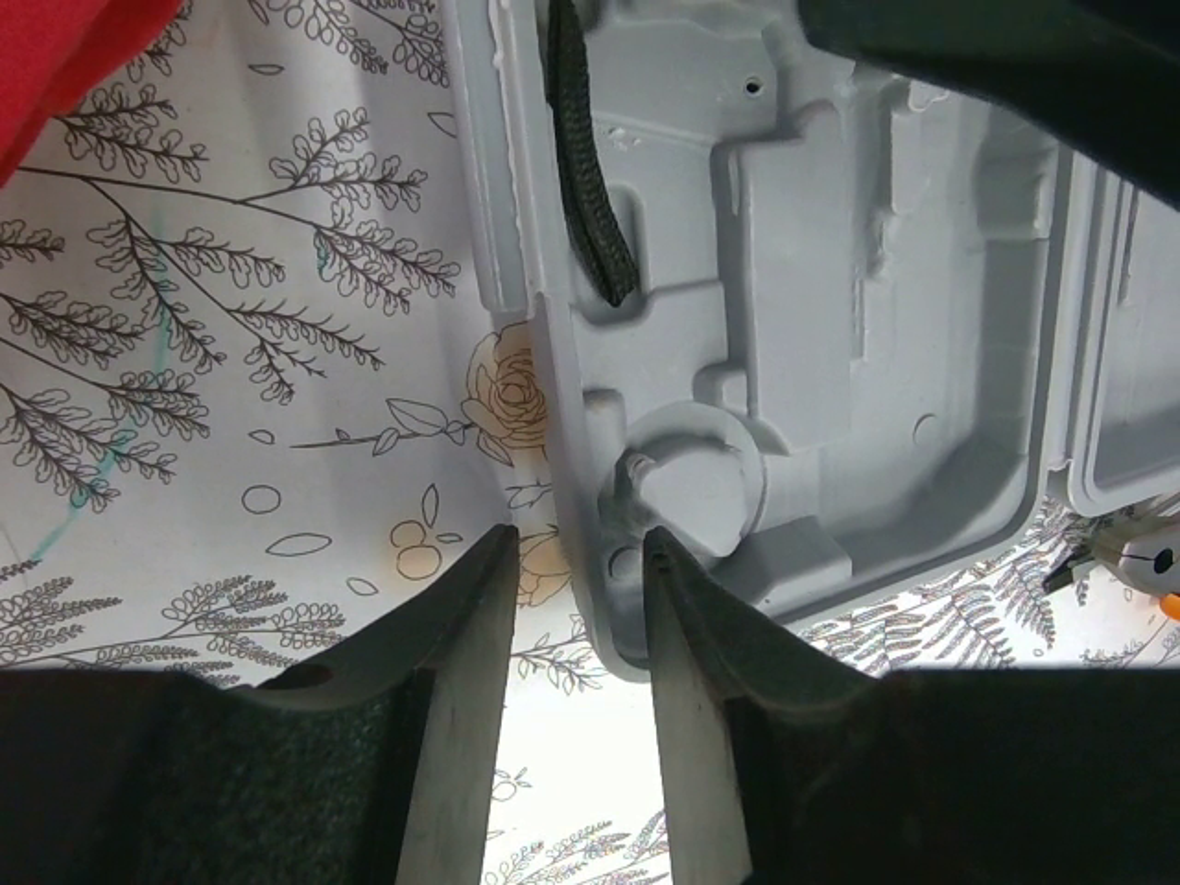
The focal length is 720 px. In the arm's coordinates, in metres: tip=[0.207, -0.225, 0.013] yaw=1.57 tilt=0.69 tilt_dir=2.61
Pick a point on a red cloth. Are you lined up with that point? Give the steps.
Red cloth: at (59, 45)
Where the gripper would land if lowered vertically: (575, 541)
Error right in the picture ≈ -0.070 m
Error up in the picture ≈ 0.081 m
Picture right, in the arm's axes = (cos(yaw), sin(yaw)) = (cos(1.57), sin(1.57)) = (0.001, 1.000)
Picture up, in the arm's axes = (-sin(yaw), cos(yaw)) = (-1.000, 0.001)
Move = error right * picture right + error up * picture up = -0.070 * (0.001, 1.000) + 0.081 * (-1.000, 0.001) = (-0.081, -0.070) m
Target = tip + move = (0.207, -0.225) + (-0.081, -0.070) = (0.126, -0.295) m
Distance to move = sqrt((-0.081)^2 + (-0.070)^2) = 0.107 m
Lined up (within 0.02 m)? 0.107 >= 0.02, so no
